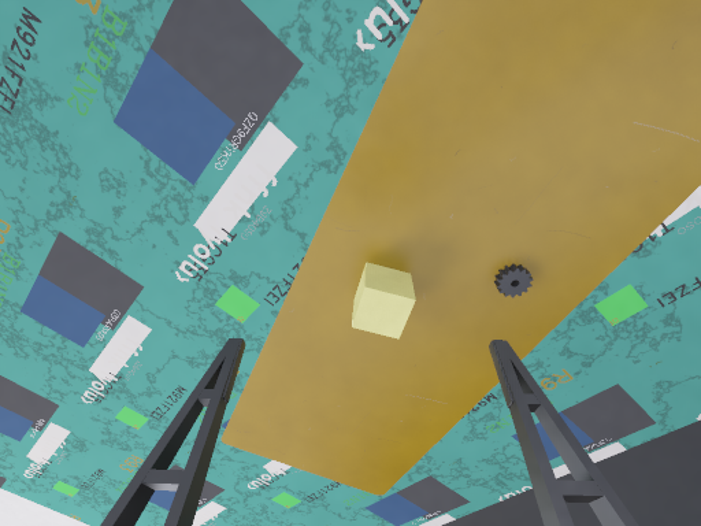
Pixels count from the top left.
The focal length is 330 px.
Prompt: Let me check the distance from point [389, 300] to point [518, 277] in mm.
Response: 105mm.

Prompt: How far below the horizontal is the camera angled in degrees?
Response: 62°.

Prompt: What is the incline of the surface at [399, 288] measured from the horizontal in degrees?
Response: 89°.

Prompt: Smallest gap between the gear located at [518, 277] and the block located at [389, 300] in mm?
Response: 67mm.

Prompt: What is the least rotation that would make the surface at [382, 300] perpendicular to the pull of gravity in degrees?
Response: 1°.

